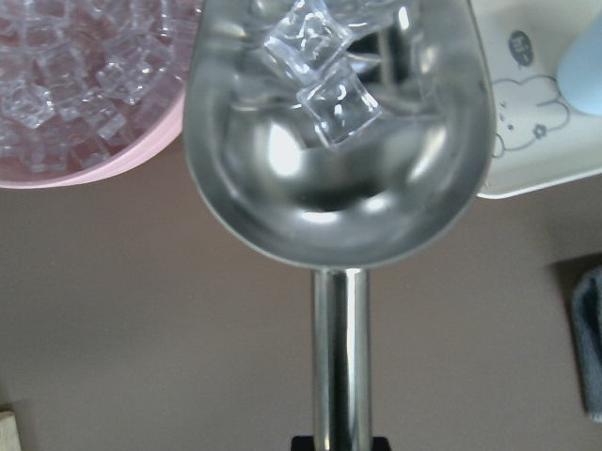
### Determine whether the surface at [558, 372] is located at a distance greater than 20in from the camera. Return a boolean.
false

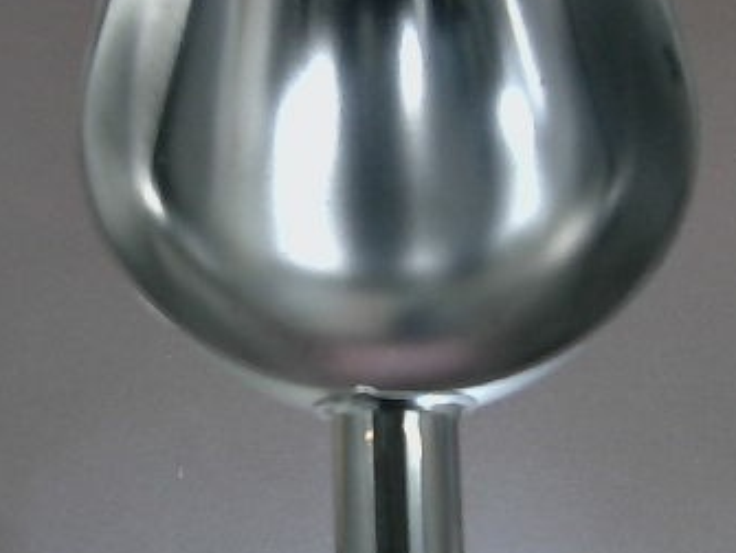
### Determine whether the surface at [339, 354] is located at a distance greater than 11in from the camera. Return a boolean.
false

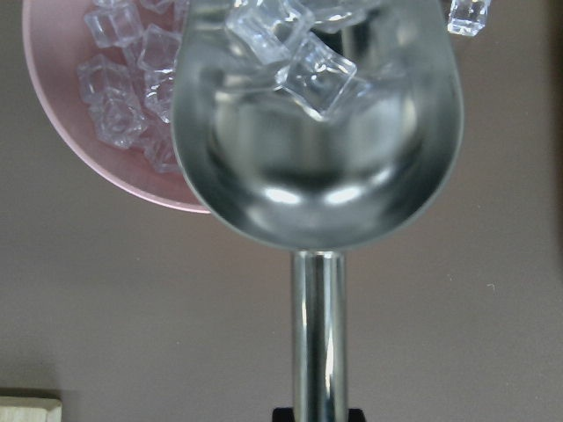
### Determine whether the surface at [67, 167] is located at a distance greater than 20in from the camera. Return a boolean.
false

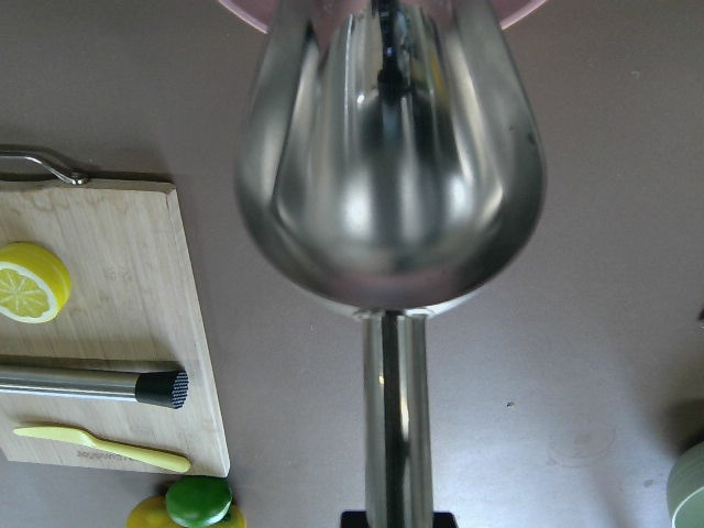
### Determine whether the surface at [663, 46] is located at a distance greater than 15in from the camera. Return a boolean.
false

